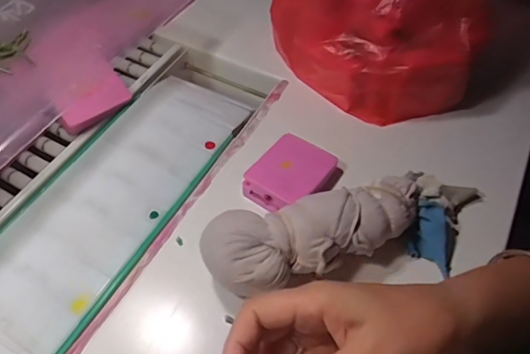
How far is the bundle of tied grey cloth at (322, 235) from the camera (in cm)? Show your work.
Edges: (206, 226), (480, 197)
True size ~ 22.0 cm
Size in pixels = sqrt((480 - 206)**2 + (226 - 197)**2) = 276 px
Focal length ~ 460 px
Depth = focal length * true size / size in pixels = 460 * 22.0 / 276 = 36.7 cm
